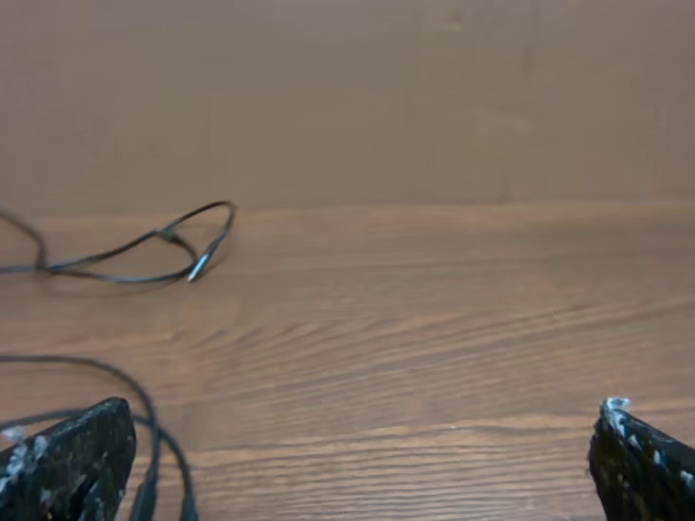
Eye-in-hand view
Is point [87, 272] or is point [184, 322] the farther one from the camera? point [87, 272]
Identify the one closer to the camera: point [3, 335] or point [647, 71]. point [3, 335]
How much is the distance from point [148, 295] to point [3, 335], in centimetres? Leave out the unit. 11.1
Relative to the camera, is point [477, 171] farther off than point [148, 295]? yes
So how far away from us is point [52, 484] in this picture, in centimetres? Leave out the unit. 7.4
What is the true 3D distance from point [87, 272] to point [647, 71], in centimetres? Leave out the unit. 71.2
